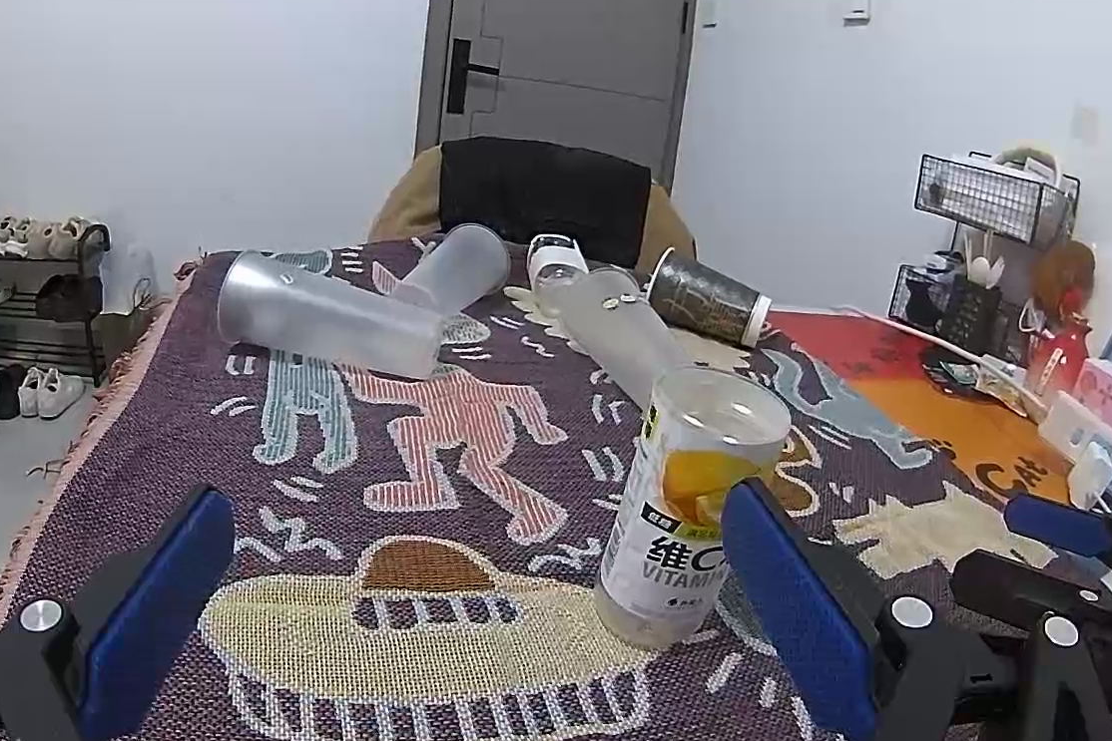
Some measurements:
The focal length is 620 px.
The side of the image the frosted tumbler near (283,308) must move toward to reach the frosted translucent cup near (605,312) is the right.
Pushing the bottle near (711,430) to the frosted translucent cup moves it, in depth from the camera, farther
toward the frosted tumbler, the camera-relative depth direction for the bottle: farther
Sliding the frosted translucent cup over to the bottle would move it in the image in this vertical direction: down.
For the frosted tumbler to get to the bottle, it must be dragged across the image to the right.
Along the image's vertical axis, the bottle is displaced from the frosted tumbler in this direction: down.
